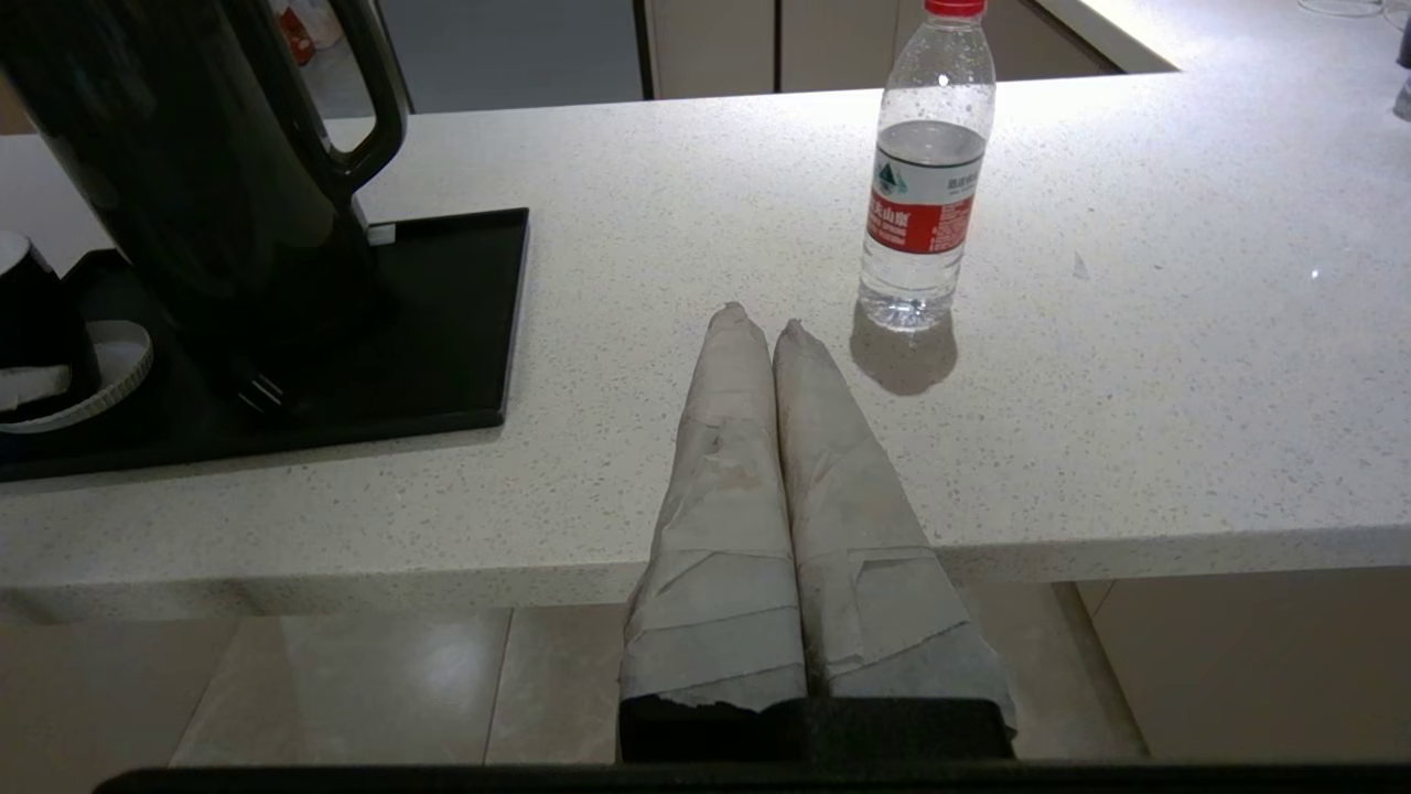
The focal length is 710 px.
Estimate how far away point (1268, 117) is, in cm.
65.6
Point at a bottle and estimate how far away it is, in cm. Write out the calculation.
Pixel: (925, 188)
Edges: (872, 167), (978, 179)
Apparent size = sqrt((978 - 872)**2 + (179 - 167)**2) = 107 px
Real size ~ 5.8 cm
Distance = focal length * real size / apparent size = 710 * 5.8 / 107 = 38.5 cm
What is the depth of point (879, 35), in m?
1.73
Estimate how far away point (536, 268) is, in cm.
53.9
